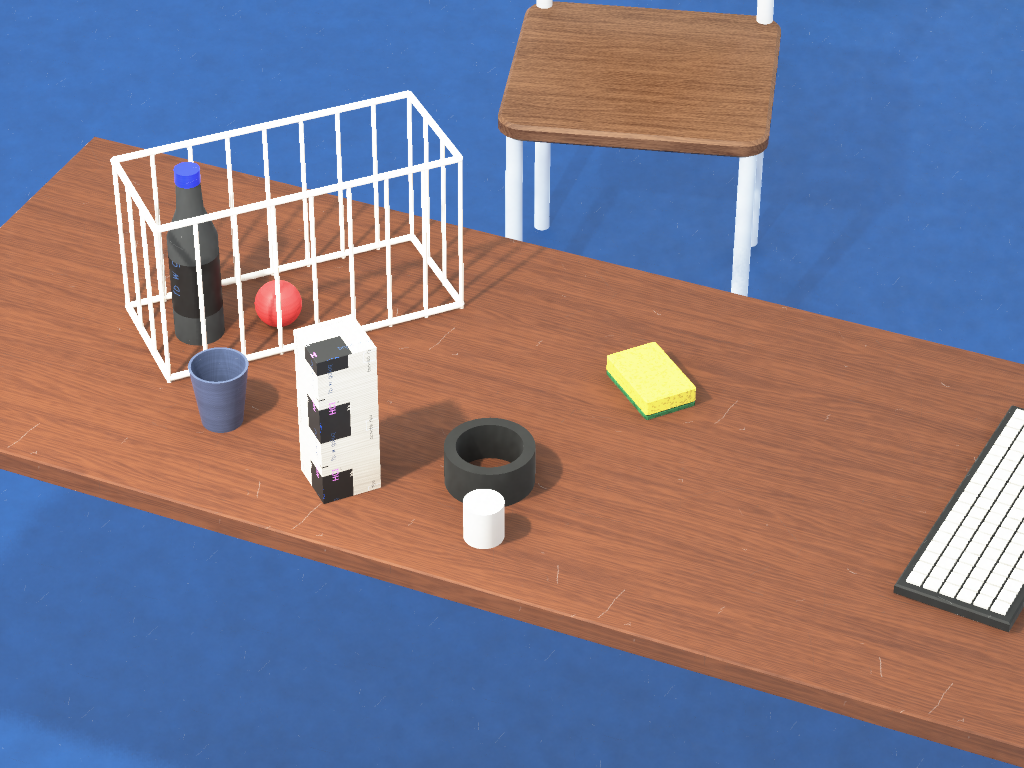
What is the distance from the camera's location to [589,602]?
2903 millimetres

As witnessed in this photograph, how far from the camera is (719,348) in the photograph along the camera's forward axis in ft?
10.710

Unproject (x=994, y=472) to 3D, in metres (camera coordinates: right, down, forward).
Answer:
(0.540, 0.099, 3.057)

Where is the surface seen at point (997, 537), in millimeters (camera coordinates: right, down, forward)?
(527, 167, 2965)

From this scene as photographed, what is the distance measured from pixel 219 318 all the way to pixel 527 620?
23.70 inches

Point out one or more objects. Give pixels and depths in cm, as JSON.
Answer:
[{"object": "cylinder", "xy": [483, 518], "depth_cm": 294.5}, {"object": "cup", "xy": [219, 387], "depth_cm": 308.1}]

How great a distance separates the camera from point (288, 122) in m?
3.261

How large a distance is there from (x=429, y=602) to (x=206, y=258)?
3.655 ft

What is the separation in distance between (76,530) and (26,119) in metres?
1.251

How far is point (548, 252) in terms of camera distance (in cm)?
342.4

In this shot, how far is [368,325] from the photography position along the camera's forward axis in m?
3.283

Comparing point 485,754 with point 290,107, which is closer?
point 485,754

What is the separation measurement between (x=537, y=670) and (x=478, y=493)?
44.45 inches

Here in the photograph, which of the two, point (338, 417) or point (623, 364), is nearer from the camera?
point (338, 417)

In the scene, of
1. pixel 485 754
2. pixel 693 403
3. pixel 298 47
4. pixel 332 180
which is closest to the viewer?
pixel 693 403

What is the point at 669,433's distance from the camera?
3.134 m

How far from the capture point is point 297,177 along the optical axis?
5121 millimetres

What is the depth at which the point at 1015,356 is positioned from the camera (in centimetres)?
468.1
